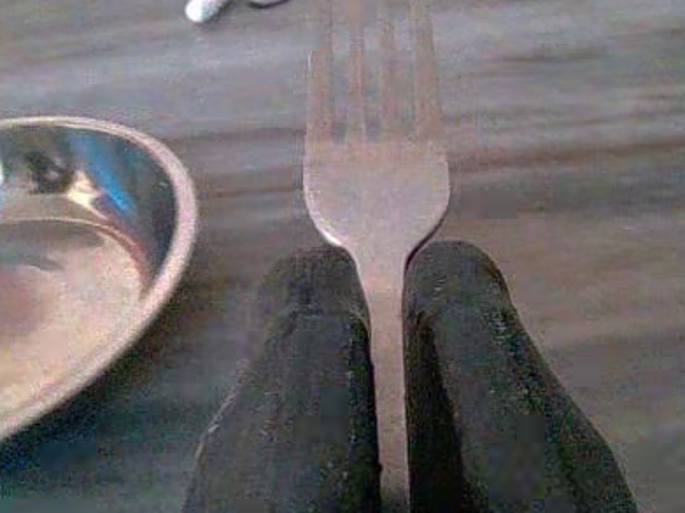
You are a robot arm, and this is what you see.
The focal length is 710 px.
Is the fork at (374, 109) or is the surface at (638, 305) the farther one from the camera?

surface at (638, 305)

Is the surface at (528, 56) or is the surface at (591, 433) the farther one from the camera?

surface at (528, 56)

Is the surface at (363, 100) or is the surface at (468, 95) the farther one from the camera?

surface at (468, 95)

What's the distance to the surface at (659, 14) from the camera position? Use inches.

11.9

